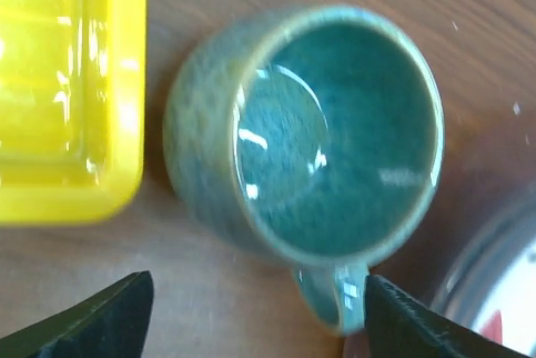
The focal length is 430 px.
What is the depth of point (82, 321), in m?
0.10
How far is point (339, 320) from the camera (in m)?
0.19
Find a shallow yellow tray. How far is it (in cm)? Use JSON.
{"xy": [32, 29], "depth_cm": 17.2}
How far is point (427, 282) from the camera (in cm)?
22.7
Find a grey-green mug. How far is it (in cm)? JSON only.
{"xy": [303, 115], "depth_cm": 22.3}
